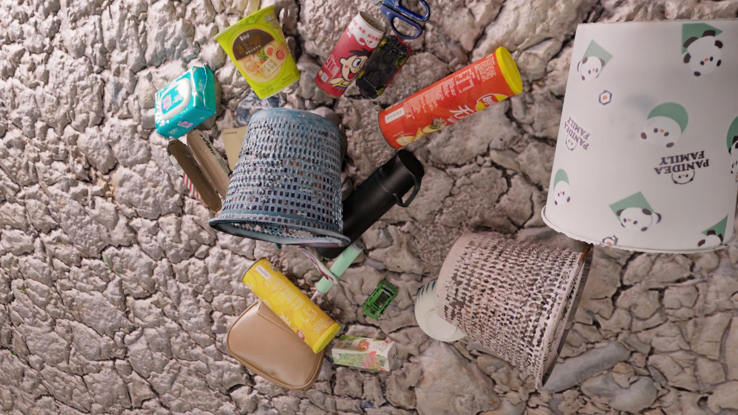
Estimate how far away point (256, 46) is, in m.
0.811
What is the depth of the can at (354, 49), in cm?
83.7
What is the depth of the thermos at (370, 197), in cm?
91.8
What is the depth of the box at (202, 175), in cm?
102.1
